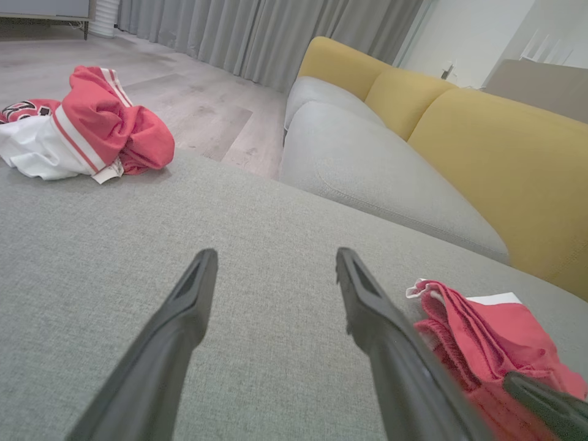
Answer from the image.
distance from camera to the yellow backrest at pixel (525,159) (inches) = 35.2
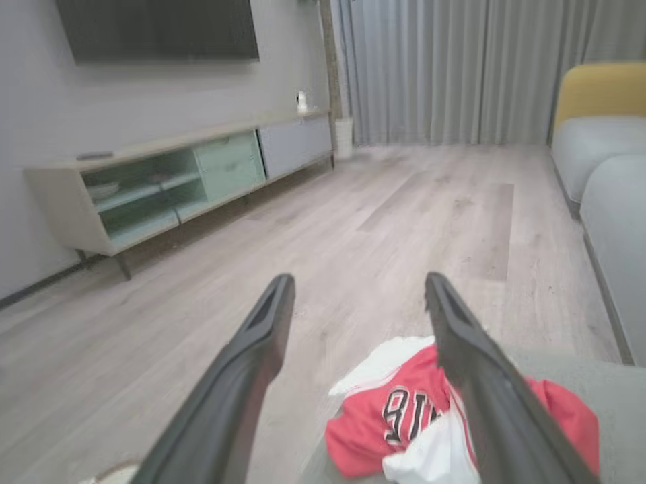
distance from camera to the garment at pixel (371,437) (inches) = 11.5
